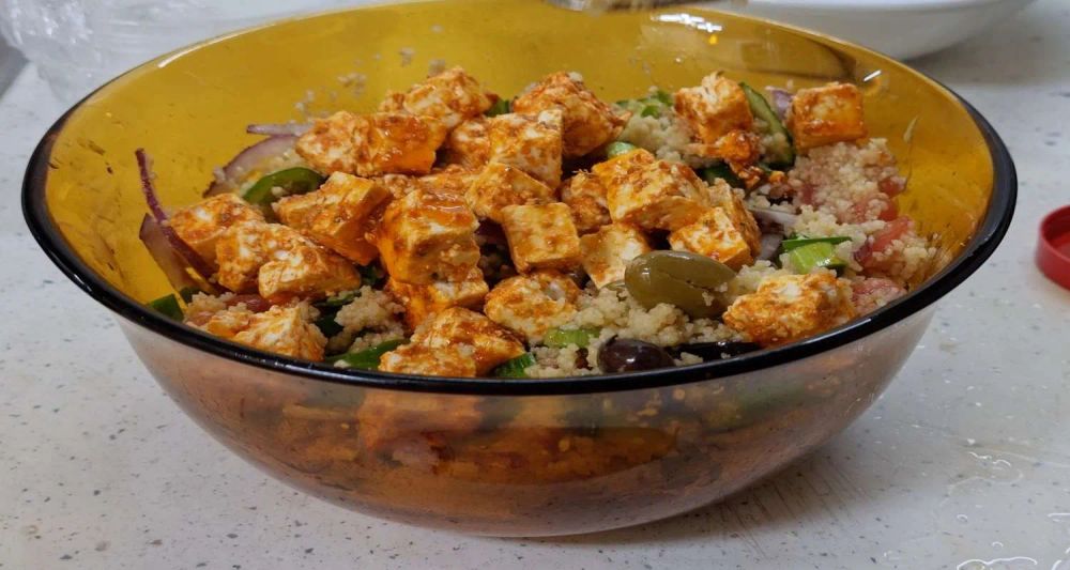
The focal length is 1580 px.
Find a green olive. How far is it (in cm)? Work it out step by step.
Location: (678, 281)
Edges: (625, 274), (728, 281)
Span in the image = √((728 − 625)² + (281 − 274)²) = 103 px
Physical span ≈ 2.4 cm
Distance from the camera = focal length × physical span / span in the image = 1580 × 2.4 / 103 = 36.8 cm
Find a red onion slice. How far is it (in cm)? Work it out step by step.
Location: (163, 217)
Edges: (134, 151), (205, 278)
Span in the image = √((205 − 134)² + (278 − 151)²) = 145 px
Physical span ≈ 3.9 cm
Distance from the camera = focal length × physical span / span in the image = 1580 × 3.9 / 145 = 42.5 cm
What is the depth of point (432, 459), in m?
0.33
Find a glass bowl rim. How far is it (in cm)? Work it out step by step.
Location: (591, 382)
Edges: (81, 285), (995, 247)
Span in the image = √((995 − 81)² + (285 − 247)²) = 915 px
Physical span ≈ 18.8 cm
Distance from the camera = focal length × physical span / span in the image = 1580 × 18.8 / 915 = 32.5 cm
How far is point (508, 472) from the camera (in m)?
0.33
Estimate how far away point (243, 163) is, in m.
0.47
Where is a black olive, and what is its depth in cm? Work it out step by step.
Location: (717, 349)
Edges: (673, 351), (761, 348)
Span in the image = √((761 − 673)² + (351 − 348)²) = 88 px
Physical span ≈ 2.0 cm
Distance from the camera = focal length × physical span / span in the image = 1580 × 2.0 / 88 = 35.9 cm
